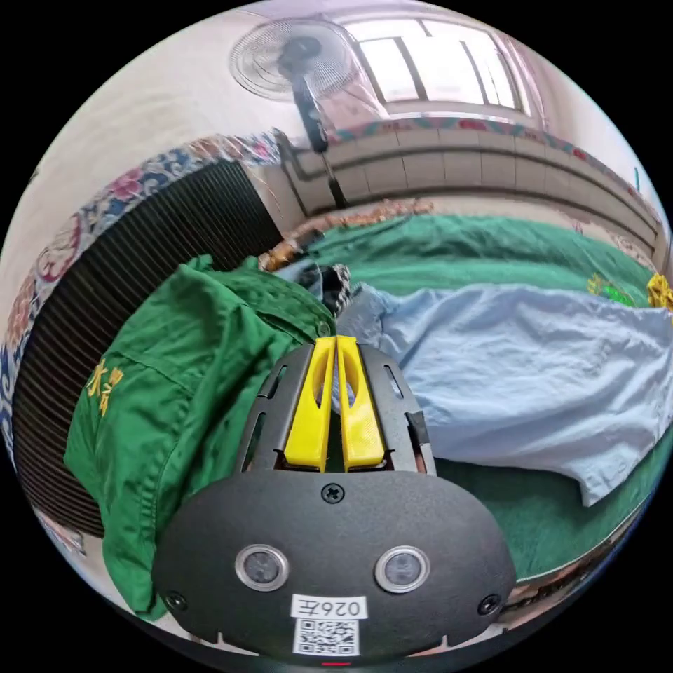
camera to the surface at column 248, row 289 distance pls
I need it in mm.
roughly 275 mm
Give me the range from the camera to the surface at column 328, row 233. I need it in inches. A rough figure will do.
roughly 31 in
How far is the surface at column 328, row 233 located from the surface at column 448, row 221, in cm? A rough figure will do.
roughly 50 cm
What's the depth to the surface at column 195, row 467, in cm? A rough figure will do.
roughly 14 cm
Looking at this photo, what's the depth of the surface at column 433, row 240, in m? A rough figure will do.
roughly 0.57 m
